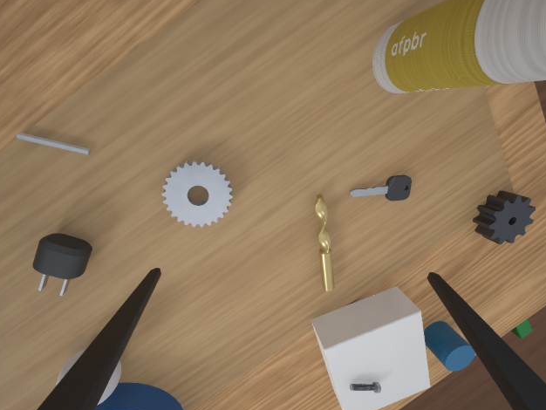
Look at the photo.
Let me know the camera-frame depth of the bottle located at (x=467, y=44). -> 12 centimeters.
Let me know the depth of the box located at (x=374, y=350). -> 23 centimeters.
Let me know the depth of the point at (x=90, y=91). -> 16 centimeters.
